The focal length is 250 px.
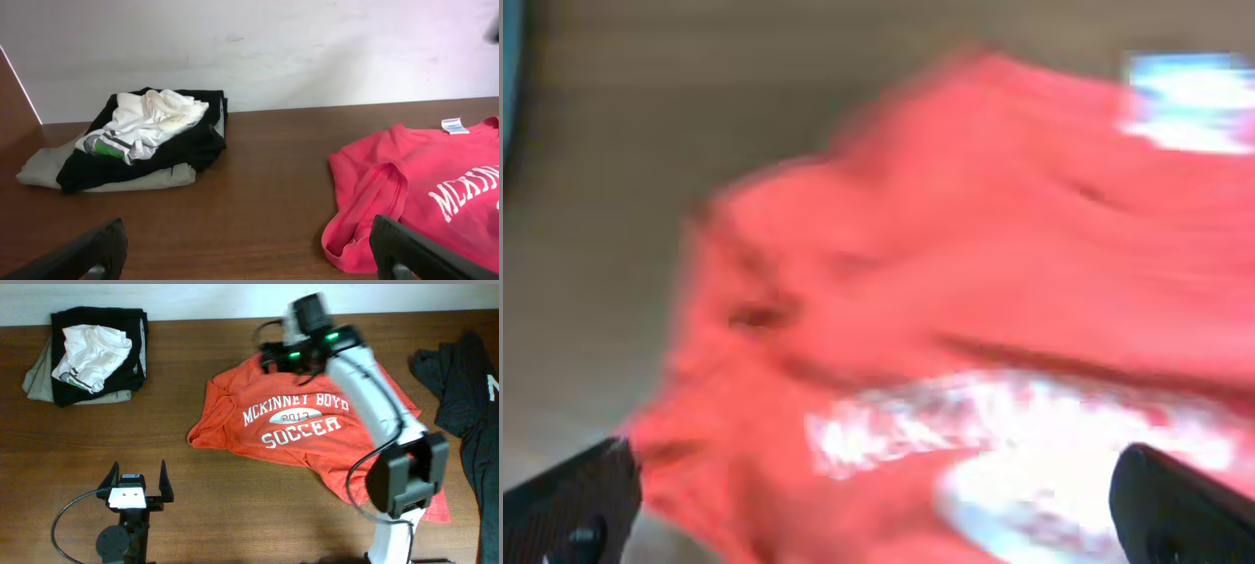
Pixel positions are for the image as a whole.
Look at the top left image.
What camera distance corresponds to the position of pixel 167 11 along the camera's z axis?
526 mm

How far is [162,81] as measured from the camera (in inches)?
23.55

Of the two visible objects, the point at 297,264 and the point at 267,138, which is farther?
the point at 267,138

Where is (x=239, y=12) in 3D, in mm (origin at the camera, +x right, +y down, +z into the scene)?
(-24, -269, 525)

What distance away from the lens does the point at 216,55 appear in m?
0.568

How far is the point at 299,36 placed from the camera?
0.548m

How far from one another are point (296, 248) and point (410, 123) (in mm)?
395

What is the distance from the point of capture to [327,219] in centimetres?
31.7

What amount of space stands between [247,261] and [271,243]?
1.42 inches

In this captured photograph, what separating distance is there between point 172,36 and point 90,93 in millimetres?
254

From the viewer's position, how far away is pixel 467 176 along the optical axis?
0.344 m

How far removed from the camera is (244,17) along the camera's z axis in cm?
53.0

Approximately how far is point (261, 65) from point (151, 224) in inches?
16.06

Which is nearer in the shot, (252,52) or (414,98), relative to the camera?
(252,52)

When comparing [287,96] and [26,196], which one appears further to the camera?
[287,96]

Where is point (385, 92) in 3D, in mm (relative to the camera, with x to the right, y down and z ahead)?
(324, -117, 607)

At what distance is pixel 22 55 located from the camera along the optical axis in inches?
22.47
